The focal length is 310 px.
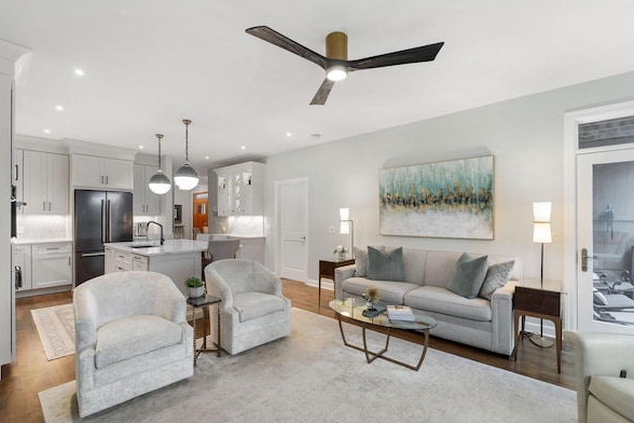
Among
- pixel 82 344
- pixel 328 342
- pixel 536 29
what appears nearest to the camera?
pixel 82 344

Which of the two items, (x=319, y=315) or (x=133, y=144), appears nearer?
(x=319, y=315)

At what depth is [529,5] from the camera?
2.13 meters

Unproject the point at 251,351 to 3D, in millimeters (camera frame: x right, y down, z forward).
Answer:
(-645, 1374, 2990)

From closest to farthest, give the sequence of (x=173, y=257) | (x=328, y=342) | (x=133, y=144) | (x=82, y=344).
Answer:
(x=82, y=344) < (x=328, y=342) < (x=173, y=257) < (x=133, y=144)

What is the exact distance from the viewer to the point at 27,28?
2.26 meters

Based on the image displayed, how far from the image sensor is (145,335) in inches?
86.2

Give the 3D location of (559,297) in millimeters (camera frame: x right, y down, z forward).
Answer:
(2135, 760, 2786)

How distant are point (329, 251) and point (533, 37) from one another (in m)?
4.11

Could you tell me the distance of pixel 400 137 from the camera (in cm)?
476

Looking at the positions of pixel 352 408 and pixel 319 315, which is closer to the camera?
pixel 352 408

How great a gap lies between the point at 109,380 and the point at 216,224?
20.6 feet

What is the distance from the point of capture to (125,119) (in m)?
4.30

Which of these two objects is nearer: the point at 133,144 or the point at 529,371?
the point at 529,371

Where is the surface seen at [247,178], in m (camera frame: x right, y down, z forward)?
(-1.57, -0.73, 6.88)

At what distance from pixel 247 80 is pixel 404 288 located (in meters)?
2.91

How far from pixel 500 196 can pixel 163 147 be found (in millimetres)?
5837

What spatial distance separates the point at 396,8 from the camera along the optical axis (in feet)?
6.93

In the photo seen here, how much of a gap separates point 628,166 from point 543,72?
124 cm

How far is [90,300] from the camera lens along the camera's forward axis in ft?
7.55

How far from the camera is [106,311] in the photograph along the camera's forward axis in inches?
97.4

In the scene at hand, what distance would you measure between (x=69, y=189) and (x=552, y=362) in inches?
294

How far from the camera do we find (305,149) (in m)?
6.12
